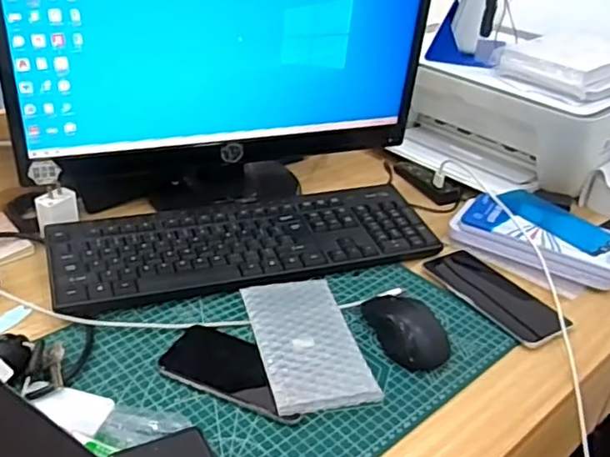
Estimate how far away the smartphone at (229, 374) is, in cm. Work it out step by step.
Edge pixels: (159, 359), (302, 416)
Actual size across the view ≈ 13.9 cm
Size in pixels = √((302 - 159)² + (416 - 359)²) = 154 px
Focal length ≈ 640 px
Distance = focal length × actual size / size in pixels = 640 × 13.9 / 154 = 57.8 cm
